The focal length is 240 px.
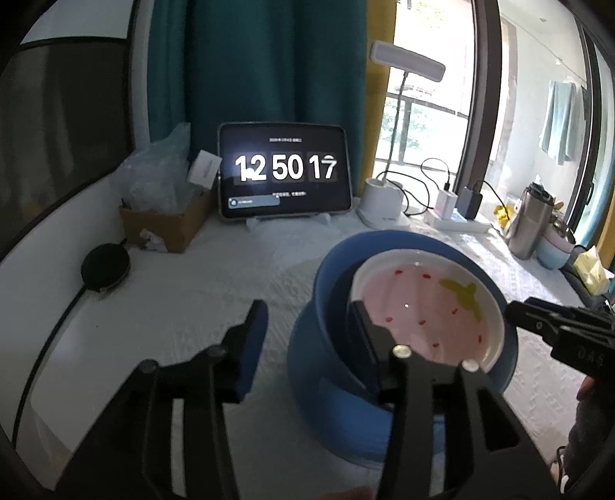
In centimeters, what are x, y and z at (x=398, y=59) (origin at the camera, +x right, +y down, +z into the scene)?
(15.8, -32.2, 28.3)

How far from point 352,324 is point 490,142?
0.718 meters

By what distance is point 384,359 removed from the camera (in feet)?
0.244

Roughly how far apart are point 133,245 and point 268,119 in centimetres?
34.3

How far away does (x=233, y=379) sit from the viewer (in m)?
0.068

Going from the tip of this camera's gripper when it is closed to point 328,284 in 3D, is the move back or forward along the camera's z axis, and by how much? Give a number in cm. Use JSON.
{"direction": "forward", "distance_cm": 2.2}

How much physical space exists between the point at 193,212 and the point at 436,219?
46.6 centimetres

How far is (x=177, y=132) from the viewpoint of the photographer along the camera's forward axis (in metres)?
0.303

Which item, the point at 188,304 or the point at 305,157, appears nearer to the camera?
the point at 188,304

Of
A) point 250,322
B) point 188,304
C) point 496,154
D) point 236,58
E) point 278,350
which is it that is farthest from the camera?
point 496,154

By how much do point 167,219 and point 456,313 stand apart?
1.160 ft

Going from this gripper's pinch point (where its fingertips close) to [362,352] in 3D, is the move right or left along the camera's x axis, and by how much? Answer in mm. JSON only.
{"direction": "right", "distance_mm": 23}

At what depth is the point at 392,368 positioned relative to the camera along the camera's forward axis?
7.1cm

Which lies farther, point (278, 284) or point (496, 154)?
point (496, 154)

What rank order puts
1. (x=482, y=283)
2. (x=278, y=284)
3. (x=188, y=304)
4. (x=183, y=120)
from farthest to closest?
(x=183, y=120) → (x=278, y=284) → (x=188, y=304) → (x=482, y=283)

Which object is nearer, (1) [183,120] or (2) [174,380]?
(2) [174,380]

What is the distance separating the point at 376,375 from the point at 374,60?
1.396 ft

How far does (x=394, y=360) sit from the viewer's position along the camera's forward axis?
72 mm

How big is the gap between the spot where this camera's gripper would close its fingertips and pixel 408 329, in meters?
0.104

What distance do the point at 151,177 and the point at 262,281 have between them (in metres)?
0.211

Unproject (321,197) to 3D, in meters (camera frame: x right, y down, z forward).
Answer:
(0.030, -0.093, 0.431)

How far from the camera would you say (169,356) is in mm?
188

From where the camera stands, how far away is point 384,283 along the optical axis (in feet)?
0.585

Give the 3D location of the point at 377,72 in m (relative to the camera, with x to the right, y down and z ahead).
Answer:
(0.138, -0.336, 0.345)

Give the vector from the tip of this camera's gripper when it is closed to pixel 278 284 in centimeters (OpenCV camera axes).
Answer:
(-3.5, 1.1, 16.1)

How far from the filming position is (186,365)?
7.0 centimetres

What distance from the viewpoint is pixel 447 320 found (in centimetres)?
16.5
